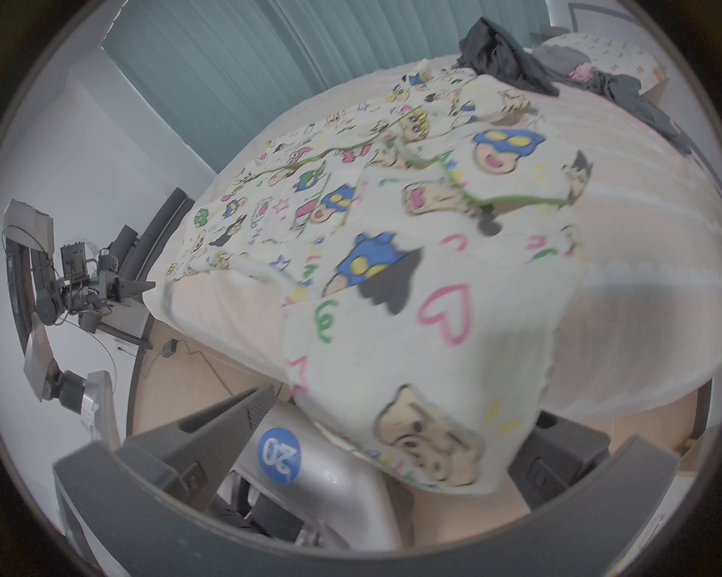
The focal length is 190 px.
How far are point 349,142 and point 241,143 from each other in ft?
7.080

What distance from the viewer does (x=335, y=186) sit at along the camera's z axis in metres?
0.176

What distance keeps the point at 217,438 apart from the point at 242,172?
0.581m

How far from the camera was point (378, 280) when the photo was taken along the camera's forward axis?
0.324 feet

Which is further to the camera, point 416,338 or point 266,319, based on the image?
point 266,319

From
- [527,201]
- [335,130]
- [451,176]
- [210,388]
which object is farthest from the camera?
[210,388]

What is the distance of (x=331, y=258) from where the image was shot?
0.395ft

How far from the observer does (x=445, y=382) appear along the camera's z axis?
0.213ft

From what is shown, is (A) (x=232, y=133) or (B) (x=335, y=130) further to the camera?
(A) (x=232, y=133)

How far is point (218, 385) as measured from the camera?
63.8cm

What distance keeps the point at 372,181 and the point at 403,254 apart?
8.5 cm

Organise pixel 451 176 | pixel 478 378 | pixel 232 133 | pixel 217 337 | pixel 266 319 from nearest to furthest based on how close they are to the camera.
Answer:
pixel 478 378 < pixel 451 176 < pixel 266 319 < pixel 217 337 < pixel 232 133

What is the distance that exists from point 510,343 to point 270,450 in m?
0.341

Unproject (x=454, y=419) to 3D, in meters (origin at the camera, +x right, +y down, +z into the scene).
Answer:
(0.035, 0.048, 0.059)

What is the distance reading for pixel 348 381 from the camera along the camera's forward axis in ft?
0.268

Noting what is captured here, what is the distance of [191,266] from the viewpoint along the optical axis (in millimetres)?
236

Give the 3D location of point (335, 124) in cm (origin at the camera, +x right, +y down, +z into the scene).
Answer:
(-5.0, -33.9, 32.5)

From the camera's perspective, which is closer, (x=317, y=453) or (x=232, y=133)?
(x=317, y=453)

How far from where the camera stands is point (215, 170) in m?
1.789

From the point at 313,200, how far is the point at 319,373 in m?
0.160

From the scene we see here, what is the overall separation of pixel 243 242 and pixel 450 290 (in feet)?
0.711

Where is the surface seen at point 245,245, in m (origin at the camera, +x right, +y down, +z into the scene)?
(-0.127, -0.048, 0.194)

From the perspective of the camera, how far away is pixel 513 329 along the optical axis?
6.3 cm
